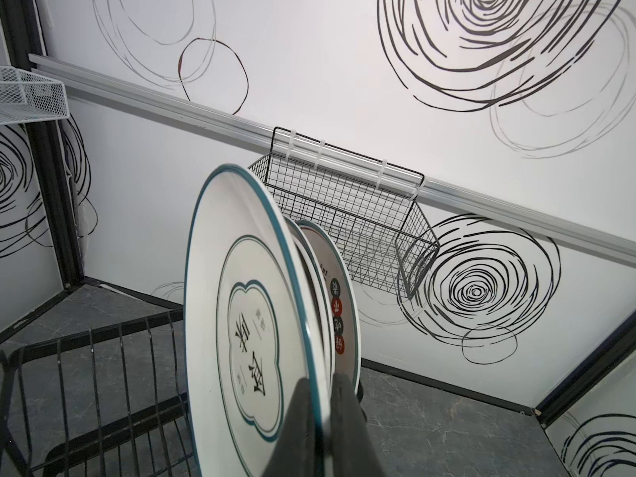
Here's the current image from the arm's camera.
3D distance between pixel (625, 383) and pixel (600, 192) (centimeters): 39
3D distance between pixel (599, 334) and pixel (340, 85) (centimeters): 73
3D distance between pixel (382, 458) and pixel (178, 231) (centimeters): 58
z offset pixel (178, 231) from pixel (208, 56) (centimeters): 16
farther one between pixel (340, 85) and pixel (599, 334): pixel (599, 334)
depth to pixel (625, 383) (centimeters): 54
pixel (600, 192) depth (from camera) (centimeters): 45
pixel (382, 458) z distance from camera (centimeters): 48
